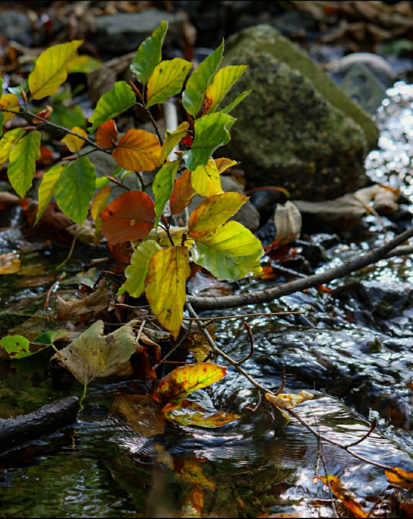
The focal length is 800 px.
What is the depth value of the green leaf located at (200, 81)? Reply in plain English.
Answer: Estimated at 0.621m.
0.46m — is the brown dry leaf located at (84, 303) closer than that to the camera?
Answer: No.
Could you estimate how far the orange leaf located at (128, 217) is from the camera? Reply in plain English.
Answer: 0.652m or so.
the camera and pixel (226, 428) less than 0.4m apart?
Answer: No.
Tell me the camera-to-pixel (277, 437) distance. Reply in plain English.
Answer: About 0.644m.
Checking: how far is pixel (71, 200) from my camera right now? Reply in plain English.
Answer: Estimated at 0.699m.
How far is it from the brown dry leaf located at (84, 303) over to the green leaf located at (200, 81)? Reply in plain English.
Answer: Approximately 0.261m.
